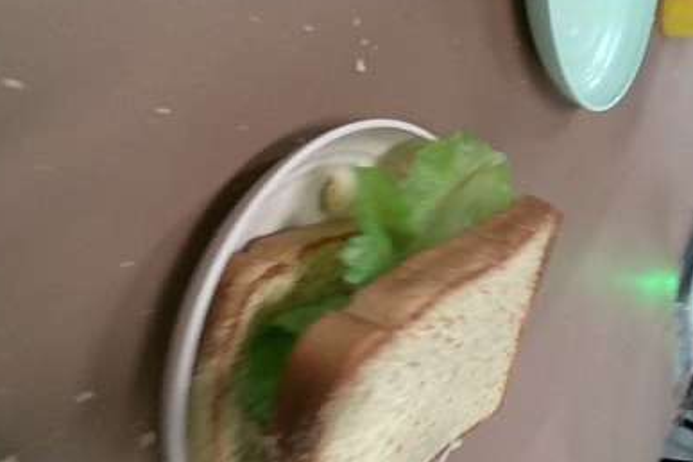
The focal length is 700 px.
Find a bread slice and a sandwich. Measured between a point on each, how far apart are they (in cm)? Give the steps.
Bread slice: pixel (396, 373), depth ~ 23.5 cm
Sandwich: pixel (360, 337), depth ~ 22.0 cm
Difference in the image plane ~ 1.8 cm
Depth difference = 23.5 - 22.0 = 1.5 cm
Straight-line distance = sqrt(difference in the image plane**2 + depth difference**2) = sqrt(1.8**2 + 1.5**2) = 2.3 cm
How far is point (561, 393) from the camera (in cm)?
58.4
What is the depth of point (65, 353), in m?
0.215
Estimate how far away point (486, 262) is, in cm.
26.6
